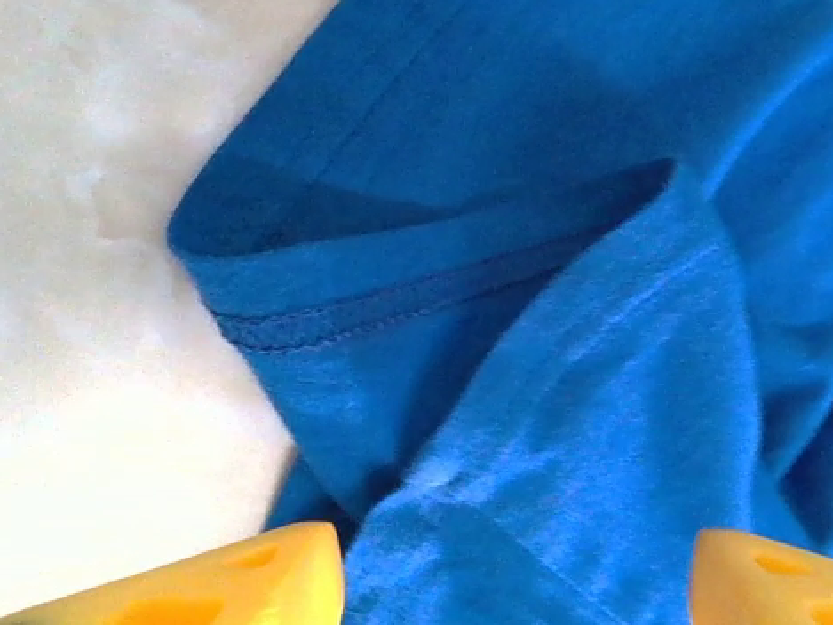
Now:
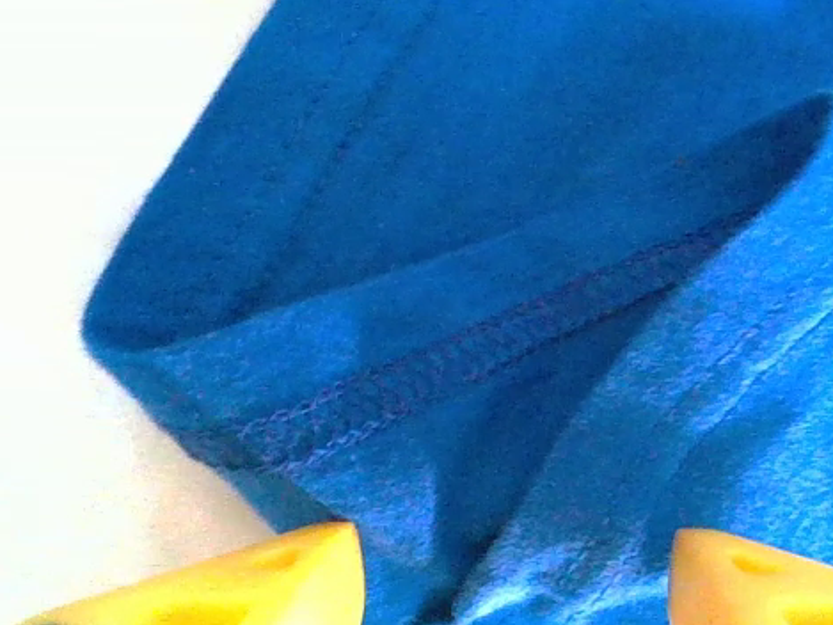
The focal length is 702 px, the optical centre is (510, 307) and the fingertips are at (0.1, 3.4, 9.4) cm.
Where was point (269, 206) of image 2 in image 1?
[290, 177]
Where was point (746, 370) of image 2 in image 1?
[605, 321]
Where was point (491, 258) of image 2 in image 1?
[443, 234]
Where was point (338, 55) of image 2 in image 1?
[351, 78]
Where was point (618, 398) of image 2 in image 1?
[526, 331]
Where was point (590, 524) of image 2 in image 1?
[498, 416]
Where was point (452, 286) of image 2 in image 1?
[413, 251]
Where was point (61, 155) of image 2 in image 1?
[151, 115]
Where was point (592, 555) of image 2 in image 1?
[497, 437]
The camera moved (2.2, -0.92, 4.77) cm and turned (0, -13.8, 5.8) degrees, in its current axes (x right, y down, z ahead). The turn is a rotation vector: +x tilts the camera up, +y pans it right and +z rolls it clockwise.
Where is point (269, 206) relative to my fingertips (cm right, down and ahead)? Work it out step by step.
In image 1: (290, 177)
Lens distortion: small
Corrected for the turn = (290, 177) rotated by (0, 13.8, -5.8) degrees = (454, 196)
Parallax in x = 454 - 269 = 185 px
Pixels from centre = 454 - 510 = -56 px
Depth = (focal length * move right - pixels from centre * move ahead) / parallax = (702 * 2.2 - (-56) * 4.77) / 185 = (1544.4 - (-267.12)) / 185 = 1811.52 / 185 = 9.8 cm
Right of the camera = (x - centre x) * depth / focal length = (269 - 510) * 9.8 / 702 = -3.4 cm
Down from the camera = (y - centre y) * depth / focal length = (206 - 307) * 9.8 / 702 = -1.4 cm
From the fingertips = (right, down, depth) - fingertips = (-3.4, -1.4, 9.8) - (0.1, 3.4, 9.4) = (-3.5, -4.8, 0.4) cm
Is that point where the fingertips would close? no
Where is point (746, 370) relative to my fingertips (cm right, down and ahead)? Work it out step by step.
In image 1: (605, 321)
Lens distortion: small
Corrected for the turn = (605, 321) rotated by (0, 13.8, -5.8) degrees = (787, 303)
Parallax in y = 303 - 370 = -67 px
Pixels from centre = 303 - 307 = -4 px
Depth = (focal length * move down - pixels from centre * move ahead) / parallax = (702 * (-0.92) - (-4) * 4.77) / (-67) = (-645.84 - (-19.08)) / (-67) = -626.76 / (-67) = 9.4 cm
Right of the camera = (x - centre x) * depth / focal length = (746 - 510) * 9.4 / 702 = 3.2 cm
Down from the camera = (y - centre y) * depth / focal length = (370 - 307) * 9.4 / 702 = 0.8 cm
From the fingertips = (right, down, depth) - fingertips = (3.2, 0.8, 9.4) - (0.1, 3.4, 9.4) = (3.1, -2.6, 0.0) cm
Is that point where the fingertips would close? no
